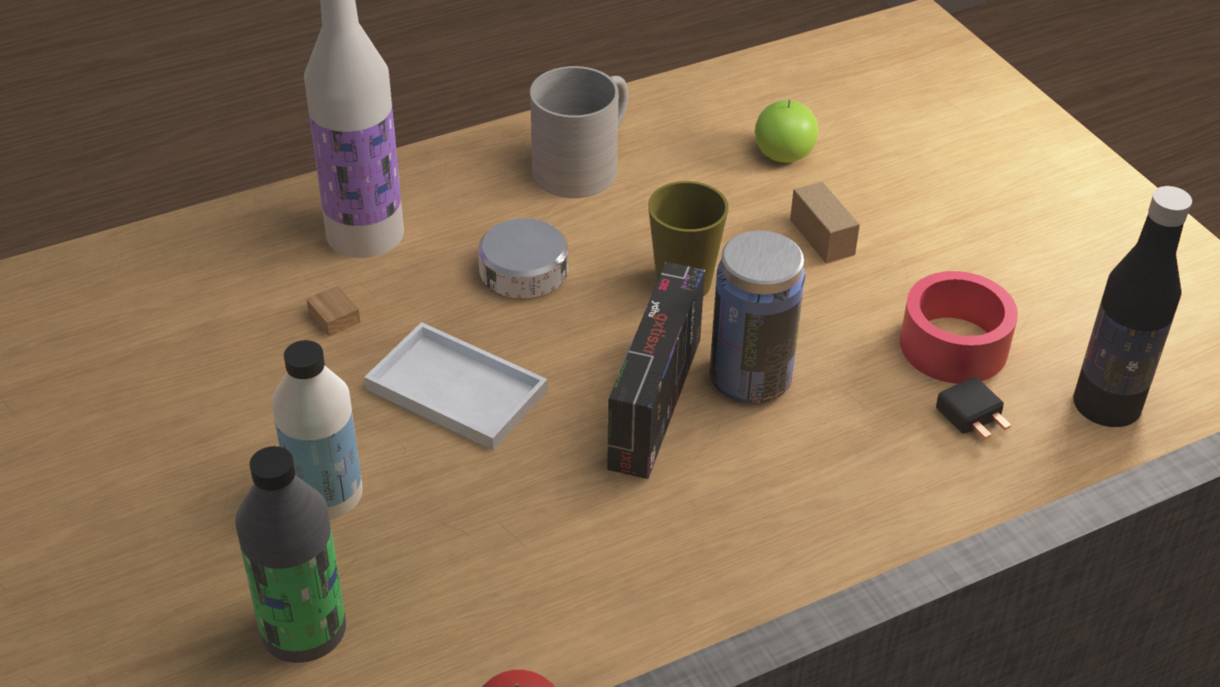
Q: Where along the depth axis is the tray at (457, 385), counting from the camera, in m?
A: The depth is 1.45 m.
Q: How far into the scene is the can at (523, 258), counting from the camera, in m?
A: It's 1.53 m away.
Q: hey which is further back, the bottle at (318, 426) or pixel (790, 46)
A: Pixel (790, 46) sits farther back.
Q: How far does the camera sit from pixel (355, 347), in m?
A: Its depth is about 1.49 m.
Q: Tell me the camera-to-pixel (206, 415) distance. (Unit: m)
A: About 1.43 m from the camera.
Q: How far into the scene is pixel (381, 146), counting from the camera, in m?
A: Looks like 1.51 m.
